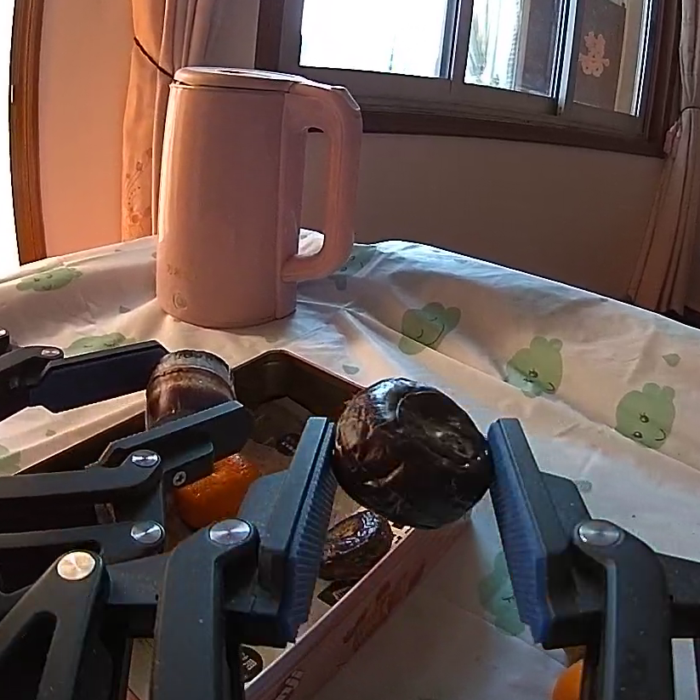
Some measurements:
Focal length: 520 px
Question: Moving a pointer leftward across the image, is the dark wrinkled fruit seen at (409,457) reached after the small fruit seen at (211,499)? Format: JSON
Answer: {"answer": "no"}

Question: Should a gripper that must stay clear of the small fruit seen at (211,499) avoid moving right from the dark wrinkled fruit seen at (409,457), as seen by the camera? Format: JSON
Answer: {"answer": "no"}

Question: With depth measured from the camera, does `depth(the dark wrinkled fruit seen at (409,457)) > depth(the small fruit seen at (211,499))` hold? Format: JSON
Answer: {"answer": "no"}

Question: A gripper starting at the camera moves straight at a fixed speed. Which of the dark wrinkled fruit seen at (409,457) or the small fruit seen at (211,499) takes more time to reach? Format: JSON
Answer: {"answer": "the small fruit"}

